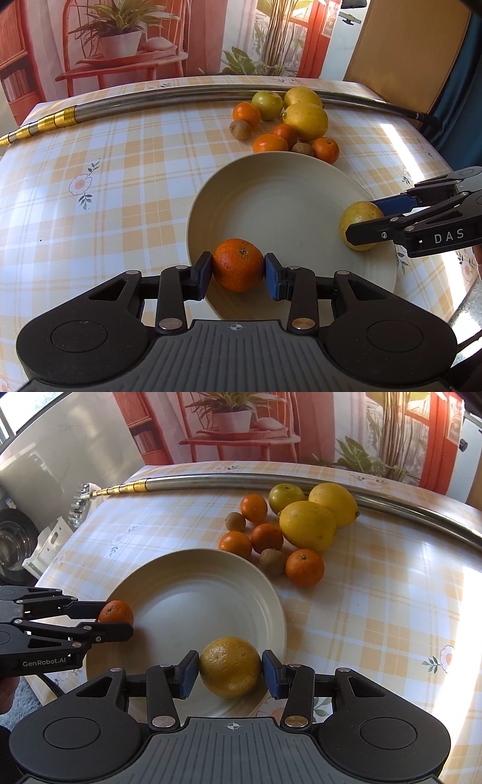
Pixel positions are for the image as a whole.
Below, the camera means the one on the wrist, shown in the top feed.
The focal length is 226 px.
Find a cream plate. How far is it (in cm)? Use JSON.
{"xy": [288, 193], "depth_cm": 22.1}
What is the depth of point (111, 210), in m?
0.192
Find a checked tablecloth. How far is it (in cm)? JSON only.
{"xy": [126, 168], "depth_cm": 22.5}
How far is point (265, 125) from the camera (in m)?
0.300
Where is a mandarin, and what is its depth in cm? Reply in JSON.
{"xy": [238, 264], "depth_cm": 12.3}
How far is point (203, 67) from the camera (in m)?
0.631
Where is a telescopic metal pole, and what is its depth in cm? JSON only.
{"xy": [180, 98], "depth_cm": 29.9}
